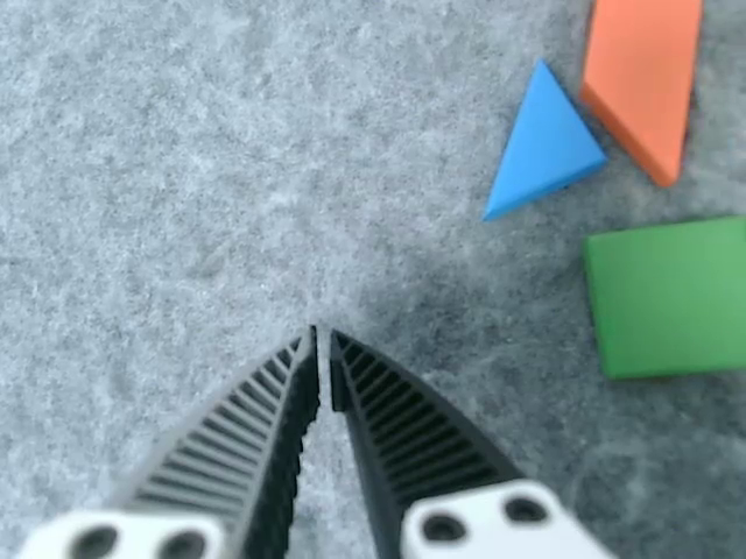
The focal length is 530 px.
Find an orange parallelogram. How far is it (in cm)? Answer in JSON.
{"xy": [640, 70], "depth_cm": 12.0}
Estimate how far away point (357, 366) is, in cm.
11.4
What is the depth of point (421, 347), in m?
0.14
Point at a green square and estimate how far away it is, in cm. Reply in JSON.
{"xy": [670, 297], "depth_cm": 11.1}
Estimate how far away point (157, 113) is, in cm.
16.6
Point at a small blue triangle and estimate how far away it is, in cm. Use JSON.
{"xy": [543, 146], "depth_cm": 12.8}
